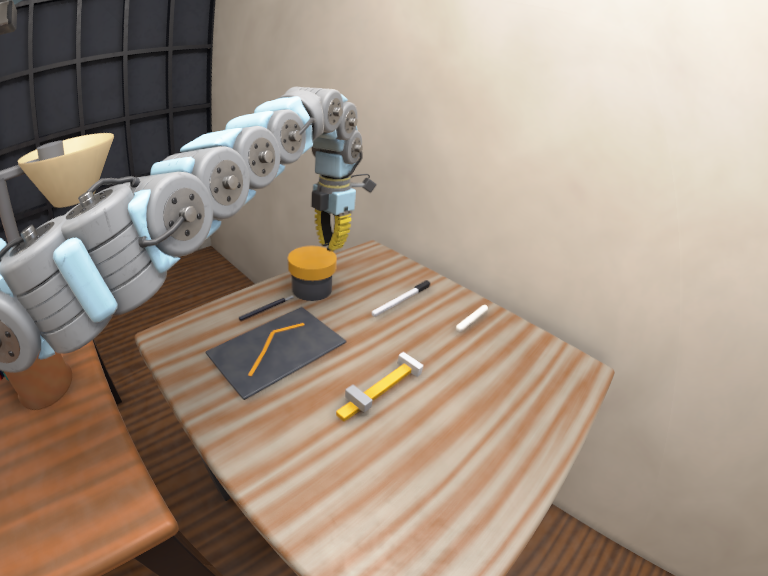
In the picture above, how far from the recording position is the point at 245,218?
2.070 meters

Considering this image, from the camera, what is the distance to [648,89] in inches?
24.30

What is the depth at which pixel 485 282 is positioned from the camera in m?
1.126

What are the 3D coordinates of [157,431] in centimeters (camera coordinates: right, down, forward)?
(-93.2, 59.0, 128.2)

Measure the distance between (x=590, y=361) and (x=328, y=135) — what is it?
78.0 cm

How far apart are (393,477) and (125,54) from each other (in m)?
2.252

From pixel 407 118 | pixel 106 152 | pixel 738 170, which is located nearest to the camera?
pixel 738 170

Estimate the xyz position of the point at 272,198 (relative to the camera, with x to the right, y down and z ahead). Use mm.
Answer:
(-557, -447, 1793)

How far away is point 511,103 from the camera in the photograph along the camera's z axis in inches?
34.07

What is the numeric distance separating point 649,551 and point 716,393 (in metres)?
0.772

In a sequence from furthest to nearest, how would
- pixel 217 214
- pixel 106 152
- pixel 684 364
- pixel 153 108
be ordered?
pixel 153 108 → pixel 684 364 → pixel 106 152 → pixel 217 214

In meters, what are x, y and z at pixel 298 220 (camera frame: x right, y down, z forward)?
(-0.396, -0.312, 1.697)

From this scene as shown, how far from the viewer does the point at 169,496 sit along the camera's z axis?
1.064 meters

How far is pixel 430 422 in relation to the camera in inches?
25.42

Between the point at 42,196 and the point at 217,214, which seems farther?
the point at 42,196

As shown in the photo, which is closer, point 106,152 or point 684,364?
point 106,152

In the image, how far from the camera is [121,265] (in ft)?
0.926

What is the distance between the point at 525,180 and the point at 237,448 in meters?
0.904

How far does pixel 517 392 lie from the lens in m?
0.725

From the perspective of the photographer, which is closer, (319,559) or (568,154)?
(319,559)

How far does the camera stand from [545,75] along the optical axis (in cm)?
77.3

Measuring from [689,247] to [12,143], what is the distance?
2763mm

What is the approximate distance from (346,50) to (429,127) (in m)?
0.460
